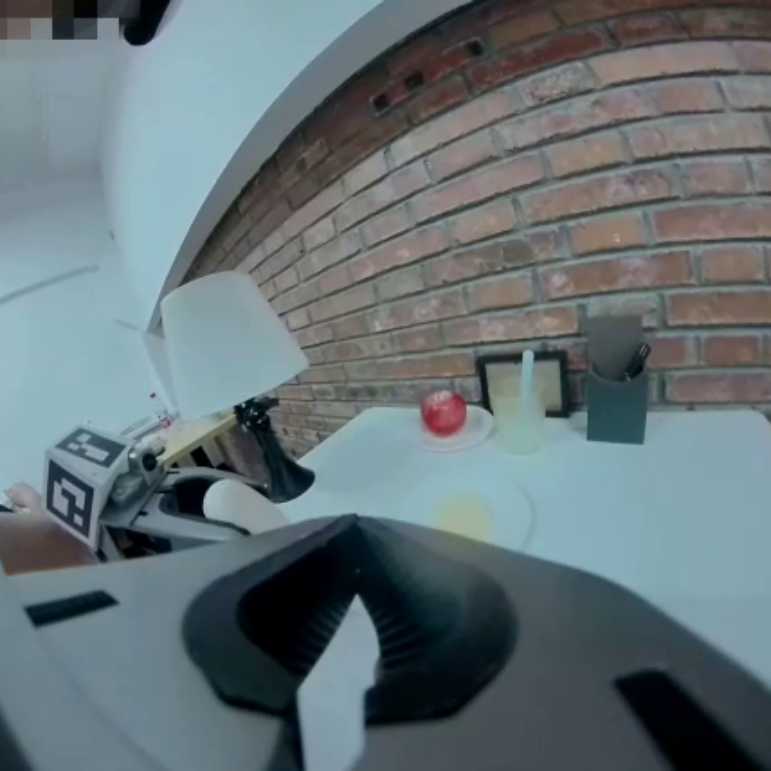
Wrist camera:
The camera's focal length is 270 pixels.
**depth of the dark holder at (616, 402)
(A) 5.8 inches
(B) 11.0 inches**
(B)

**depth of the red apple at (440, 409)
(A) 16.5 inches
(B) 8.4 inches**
(A)

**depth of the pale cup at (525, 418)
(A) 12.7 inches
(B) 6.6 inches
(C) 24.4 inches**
(A)

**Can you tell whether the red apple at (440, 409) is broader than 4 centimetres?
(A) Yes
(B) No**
(A)

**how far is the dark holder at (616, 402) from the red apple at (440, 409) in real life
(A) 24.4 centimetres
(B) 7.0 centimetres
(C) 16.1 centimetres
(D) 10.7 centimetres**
(A)

